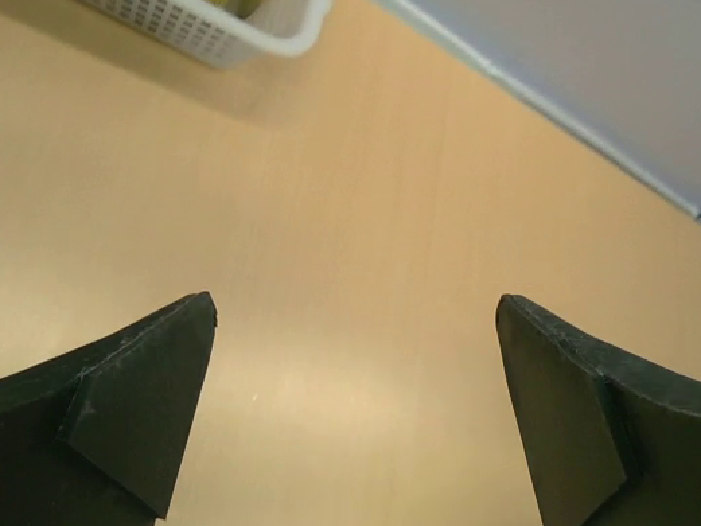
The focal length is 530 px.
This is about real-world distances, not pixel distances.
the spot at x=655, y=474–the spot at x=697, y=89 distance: 743 mm
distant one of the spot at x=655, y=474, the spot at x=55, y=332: the spot at x=55, y=332
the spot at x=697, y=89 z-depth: 638 mm
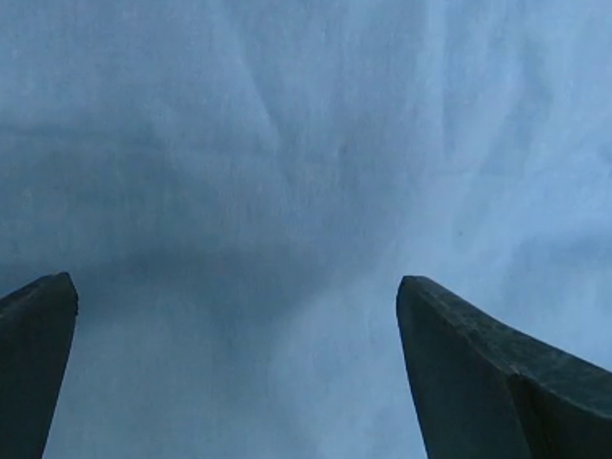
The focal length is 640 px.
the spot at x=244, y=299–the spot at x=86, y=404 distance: 53 mm
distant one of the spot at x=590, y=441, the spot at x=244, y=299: the spot at x=244, y=299
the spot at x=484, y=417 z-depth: 99 mm
